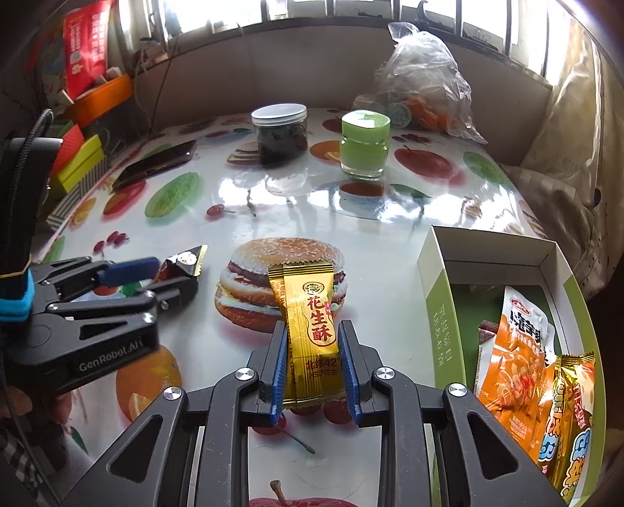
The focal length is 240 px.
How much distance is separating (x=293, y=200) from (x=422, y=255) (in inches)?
5.13

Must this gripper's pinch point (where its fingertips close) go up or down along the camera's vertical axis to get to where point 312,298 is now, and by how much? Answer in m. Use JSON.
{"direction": "up", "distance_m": 0.020}

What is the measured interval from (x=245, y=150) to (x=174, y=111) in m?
0.364

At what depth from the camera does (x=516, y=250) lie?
0.146 m

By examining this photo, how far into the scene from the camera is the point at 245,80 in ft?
1.337

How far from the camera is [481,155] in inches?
11.55

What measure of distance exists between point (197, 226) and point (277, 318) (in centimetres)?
12.9

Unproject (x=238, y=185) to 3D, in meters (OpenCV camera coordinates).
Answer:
(-0.082, -0.090, 0.251)

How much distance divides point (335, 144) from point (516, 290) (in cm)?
28.2

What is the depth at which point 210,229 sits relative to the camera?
0.687 ft

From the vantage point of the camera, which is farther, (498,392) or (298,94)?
(298,94)

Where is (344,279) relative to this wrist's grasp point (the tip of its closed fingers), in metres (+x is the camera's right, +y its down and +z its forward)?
(0.022, -0.026, 0.039)

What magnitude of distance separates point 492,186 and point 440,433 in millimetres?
314

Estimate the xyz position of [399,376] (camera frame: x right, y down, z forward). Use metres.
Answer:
(0.031, 0.039, 0.074)

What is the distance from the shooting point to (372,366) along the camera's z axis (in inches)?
3.23

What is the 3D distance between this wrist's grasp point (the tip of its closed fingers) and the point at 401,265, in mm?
88

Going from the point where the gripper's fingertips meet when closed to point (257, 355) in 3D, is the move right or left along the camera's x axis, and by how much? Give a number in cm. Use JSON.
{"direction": "left", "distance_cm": 2.2}

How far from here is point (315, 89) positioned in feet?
1.368

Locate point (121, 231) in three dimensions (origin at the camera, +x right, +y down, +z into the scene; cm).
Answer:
(-23.1, -4.2, 22.4)

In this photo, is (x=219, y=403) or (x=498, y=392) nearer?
(x=219, y=403)

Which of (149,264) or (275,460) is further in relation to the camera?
(149,264)

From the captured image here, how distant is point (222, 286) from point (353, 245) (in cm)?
10.6

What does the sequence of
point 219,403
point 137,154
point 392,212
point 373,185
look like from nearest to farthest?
1. point 219,403
2. point 392,212
3. point 373,185
4. point 137,154

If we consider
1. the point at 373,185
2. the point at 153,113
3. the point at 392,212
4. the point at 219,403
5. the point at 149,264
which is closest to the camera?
the point at 219,403

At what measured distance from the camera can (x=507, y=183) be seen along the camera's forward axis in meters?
0.246

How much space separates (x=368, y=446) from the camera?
0.101 metres

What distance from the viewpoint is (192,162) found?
306 mm
